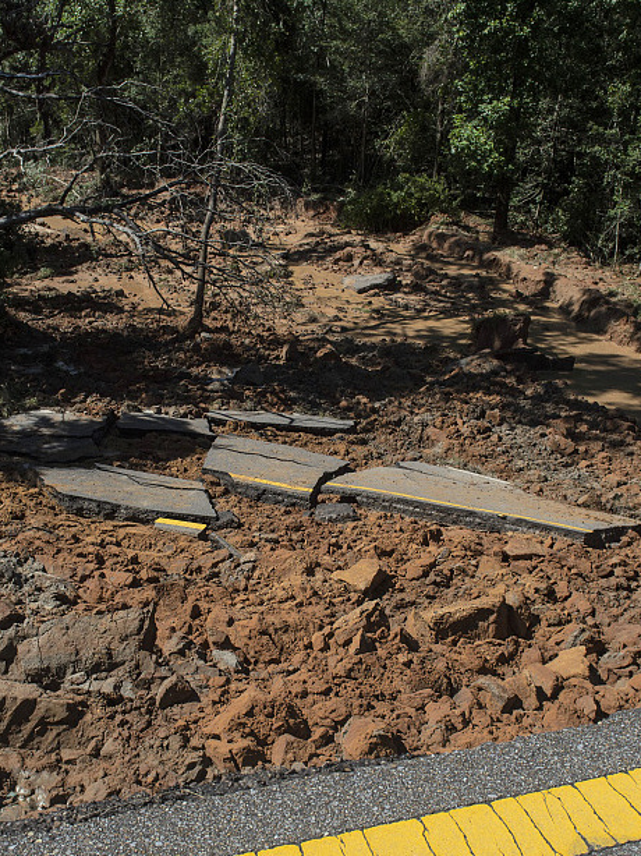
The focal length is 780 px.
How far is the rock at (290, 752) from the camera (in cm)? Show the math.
Edges: (271, 750), (314, 750)
Real size ≈ 15.5 cm
Size in pixels = 314 - 271 = 43 px
Distance from the camera = focal length · real size / size in pixels = 780 · 15.5 / 43 = 281.2 cm
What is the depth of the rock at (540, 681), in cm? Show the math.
Edges: (531, 664), (555, 697)
Real size ≈ 16.7 cm
Size in pixels = √((555 - 531)² + (697 - 664)²) = 41 px
Distance from the camera = focal length · real size / size in pixels = 780 · 16.7 / 41 = 317.7 cm
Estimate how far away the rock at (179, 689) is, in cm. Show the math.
Edges: (155, 702), (196, 692)
Real size ≈ 16.6 cm
Size in pixels = √((196 - 155)² + (702 - 692)²) = 42 px
Distance from the camera = focal length · real size / size in pixels = 780 · 16.6 / 42 = 308.3 cm
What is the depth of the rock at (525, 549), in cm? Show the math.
Edges: (503, 550), (547, 550)
Real size ≈ 26.3 cm
Size in pixels = 547 - 503 = 44 px
Distance from the camera = focal length · real size / size in pixels = 780 · 26.3 / 44 = 466.2 cm
